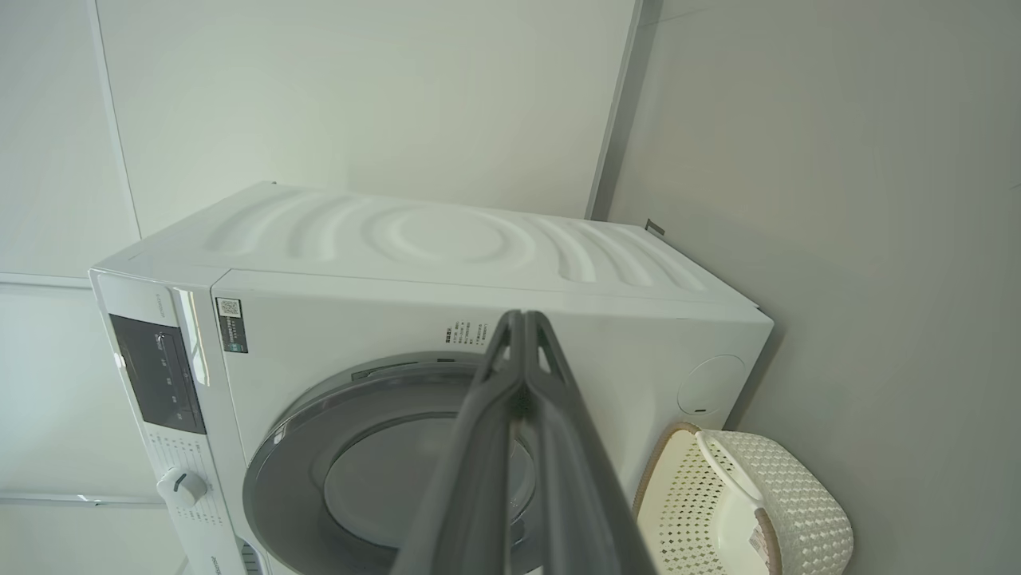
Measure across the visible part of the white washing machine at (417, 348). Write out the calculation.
True size ≈ 75.6 cm
Opposite edges: (142, 434), (693, 263)
Apparent size = √((693 − 142)² + (434 − 263)²) = 577 px
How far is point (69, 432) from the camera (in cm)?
114.3
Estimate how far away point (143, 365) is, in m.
0.39
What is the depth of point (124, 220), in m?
0.94
